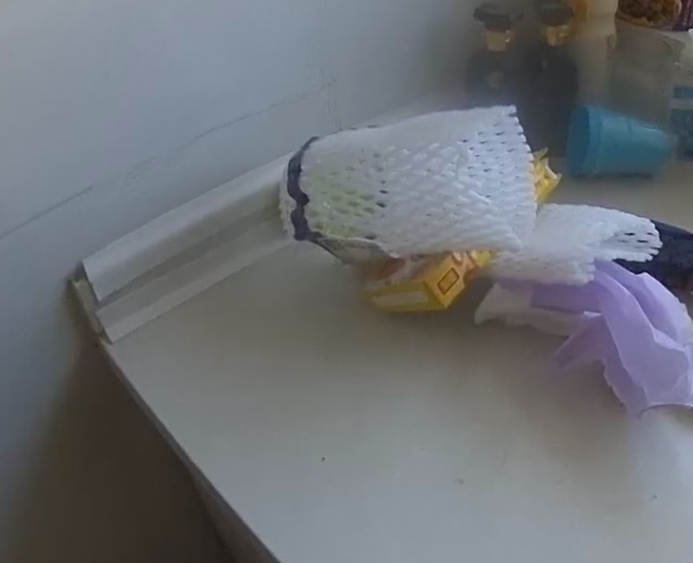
Along the viewing direction, how far away is the yellow carton at pixel (428, 290)?
Answer: About 17.7 in.
Check if the counter at pixel (485, 509) is closer to camera than the blue cup at pixel (613, 143). (Y/N)
Answer: Y.
How far away does the point at (623, 39) sit from the point where this was shot?
Answer: About 25.8 in.
So how far away from us is the point at (593, 337) in this picture?
Answer: About 16.1 in.
Taking the point at (253, 19) as the closer one, how much farther is the point at (426, 76)?
Answer: About 5.3 in.
